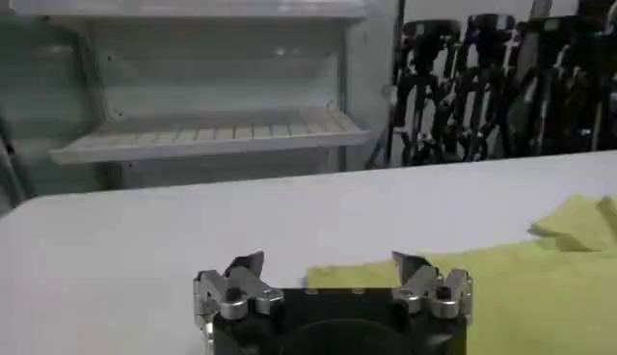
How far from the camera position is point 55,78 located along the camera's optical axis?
918 mm

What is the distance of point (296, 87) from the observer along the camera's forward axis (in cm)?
127.1

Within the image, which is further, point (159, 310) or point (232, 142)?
point (232, 142)

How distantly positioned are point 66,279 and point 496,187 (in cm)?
55.4

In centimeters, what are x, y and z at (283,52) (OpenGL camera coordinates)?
(-9.8, 49.3, -121.5)

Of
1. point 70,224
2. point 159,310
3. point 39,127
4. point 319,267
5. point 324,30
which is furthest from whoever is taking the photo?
point 324,30

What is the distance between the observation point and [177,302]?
275 mm

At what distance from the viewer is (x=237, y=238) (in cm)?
36.3

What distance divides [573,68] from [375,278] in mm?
1444

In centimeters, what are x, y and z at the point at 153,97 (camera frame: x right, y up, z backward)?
(-57.8, 31.0, -117.6)

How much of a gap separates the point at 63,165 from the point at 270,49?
778 millimetres

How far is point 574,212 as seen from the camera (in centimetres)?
40.4

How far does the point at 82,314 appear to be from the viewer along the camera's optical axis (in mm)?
262

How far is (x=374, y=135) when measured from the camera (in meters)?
0.97

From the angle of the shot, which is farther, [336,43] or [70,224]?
[336,43]

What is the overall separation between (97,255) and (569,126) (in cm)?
150.8

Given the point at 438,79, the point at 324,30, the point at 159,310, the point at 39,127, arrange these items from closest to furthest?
the point at 159,310
the point at 39,127
the point at 438,79
the point at 324,30

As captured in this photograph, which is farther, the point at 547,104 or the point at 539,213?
the point at 547,104

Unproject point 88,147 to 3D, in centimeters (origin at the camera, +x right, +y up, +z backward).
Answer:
(-62.2, 9.7, -88.8)

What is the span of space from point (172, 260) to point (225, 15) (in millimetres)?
674

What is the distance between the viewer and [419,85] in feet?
3.62

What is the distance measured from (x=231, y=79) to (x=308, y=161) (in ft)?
1.47

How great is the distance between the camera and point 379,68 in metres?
0.90
